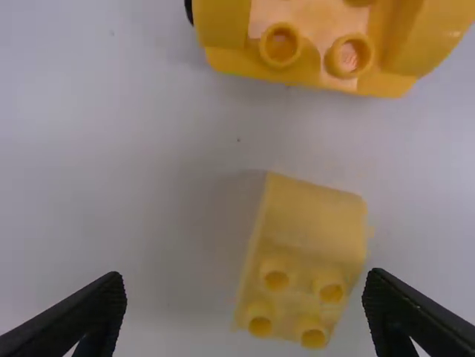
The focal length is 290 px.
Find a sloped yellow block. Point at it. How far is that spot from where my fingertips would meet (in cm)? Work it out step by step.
Where the fingertips would meet: pixel (245, 286), depth ≈ 9.5 cm
Sloped yellow block: pixel (304, 246), depth ≈ 8.0 cm
Ahead = object depth − fingertip depth = 8.0 − 9.5 = -1.5 cm
Right of the fingertips ≈ 1.6 cm
Down from the fingertips ≈ -1.7 cm
Distance = √(ahead² + right² + down²) = √((-1.5)² + 1.6² + (-1.7)²) = 2.8 cm
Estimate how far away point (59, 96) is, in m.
0.091
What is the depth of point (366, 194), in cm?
9.9
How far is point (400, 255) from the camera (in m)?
0.106
